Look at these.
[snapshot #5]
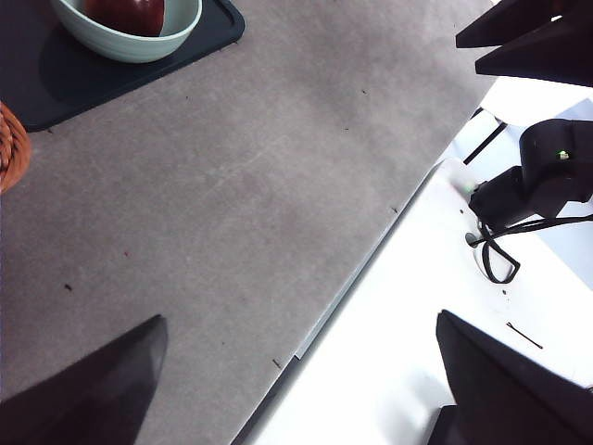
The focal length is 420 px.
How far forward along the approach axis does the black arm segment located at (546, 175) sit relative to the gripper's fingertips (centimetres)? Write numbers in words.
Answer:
Thirty centimetres
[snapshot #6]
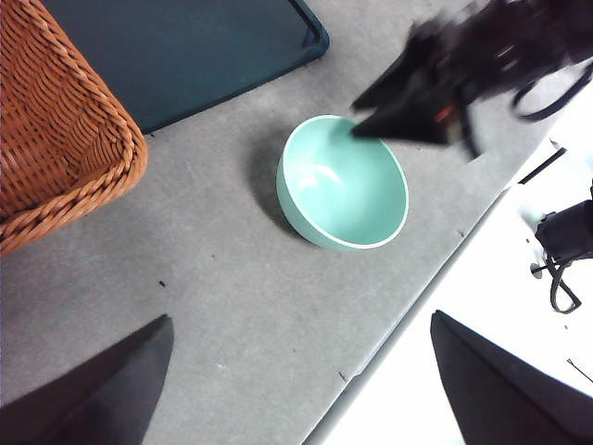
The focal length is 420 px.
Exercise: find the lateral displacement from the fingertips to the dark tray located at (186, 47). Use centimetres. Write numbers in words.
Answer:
Left by eleven centimetres
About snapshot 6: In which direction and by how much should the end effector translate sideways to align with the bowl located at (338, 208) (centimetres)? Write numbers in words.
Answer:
Right by three centimetres
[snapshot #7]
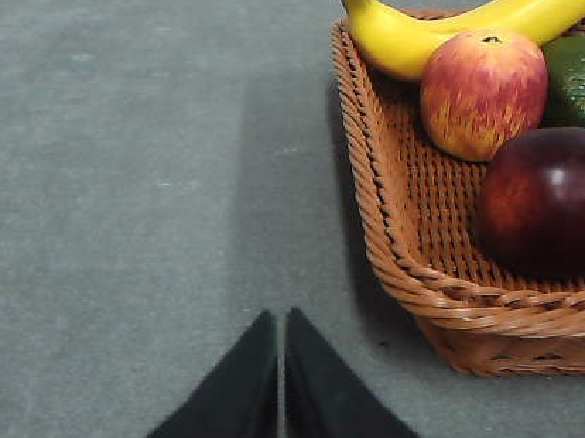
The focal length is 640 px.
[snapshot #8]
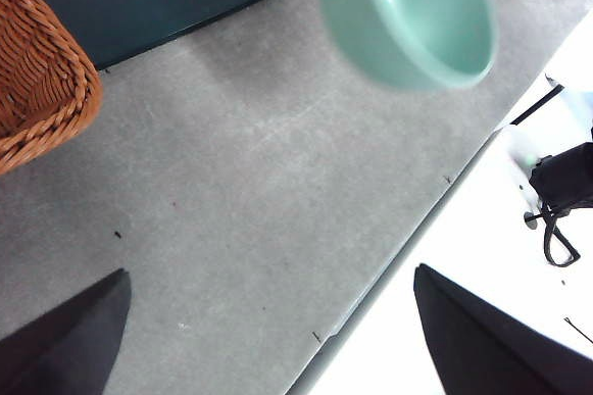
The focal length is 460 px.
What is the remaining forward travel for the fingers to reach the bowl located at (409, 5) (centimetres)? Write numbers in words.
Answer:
Twenty-four centimetres
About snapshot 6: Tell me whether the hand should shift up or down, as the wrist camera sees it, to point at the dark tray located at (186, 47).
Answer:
Up
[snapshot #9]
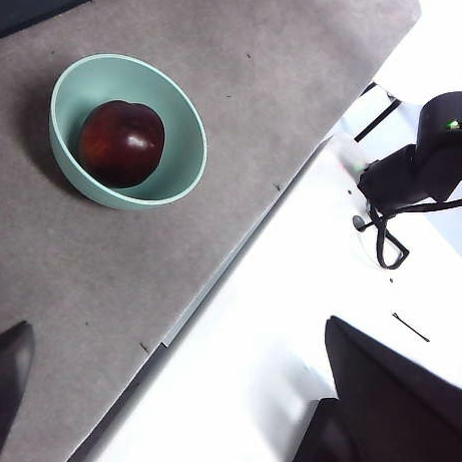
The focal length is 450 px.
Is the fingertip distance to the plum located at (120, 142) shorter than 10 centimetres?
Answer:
No
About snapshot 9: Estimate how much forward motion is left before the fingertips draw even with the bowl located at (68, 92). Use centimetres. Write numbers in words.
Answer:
Twenty-three centimetres
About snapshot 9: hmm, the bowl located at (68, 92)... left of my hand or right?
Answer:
Left
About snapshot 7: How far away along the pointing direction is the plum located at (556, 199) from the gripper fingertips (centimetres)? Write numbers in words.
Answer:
Fourteen centimetres
